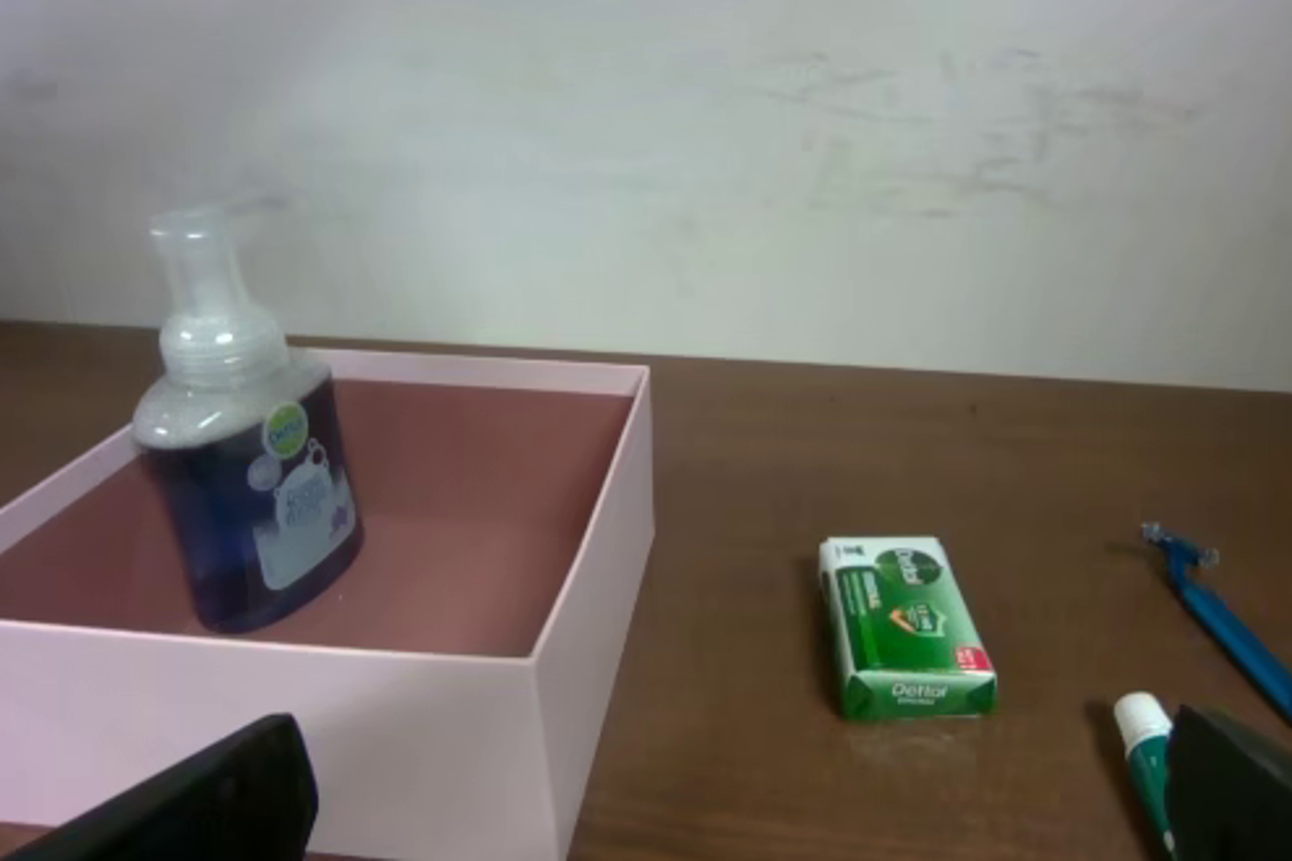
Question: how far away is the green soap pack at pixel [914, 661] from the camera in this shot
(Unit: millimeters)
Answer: 315 mm

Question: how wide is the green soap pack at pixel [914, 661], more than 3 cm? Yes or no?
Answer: yes

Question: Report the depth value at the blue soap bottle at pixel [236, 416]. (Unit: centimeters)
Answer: 31.8 cm

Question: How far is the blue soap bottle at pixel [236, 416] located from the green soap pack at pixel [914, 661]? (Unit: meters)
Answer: 0.271 m

